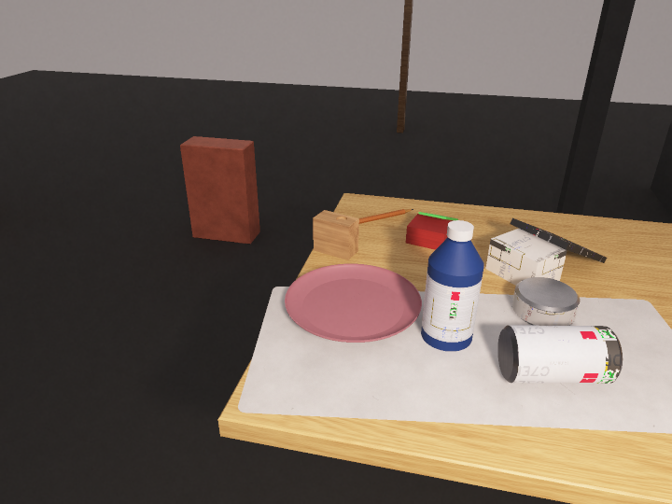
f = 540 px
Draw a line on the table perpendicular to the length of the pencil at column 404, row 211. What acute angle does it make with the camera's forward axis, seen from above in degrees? Approx. 27 deg.
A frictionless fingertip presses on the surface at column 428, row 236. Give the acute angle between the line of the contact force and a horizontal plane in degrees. Approx. 1 deg.
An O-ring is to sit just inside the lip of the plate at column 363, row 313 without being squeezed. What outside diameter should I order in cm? Approx. 19cm.
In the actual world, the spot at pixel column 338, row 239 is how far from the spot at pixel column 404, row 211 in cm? Approx. 21cm.
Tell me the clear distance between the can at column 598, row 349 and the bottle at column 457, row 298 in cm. Approx. 4cm.
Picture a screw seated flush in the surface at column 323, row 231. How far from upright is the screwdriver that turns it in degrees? Approx. 90 deg.
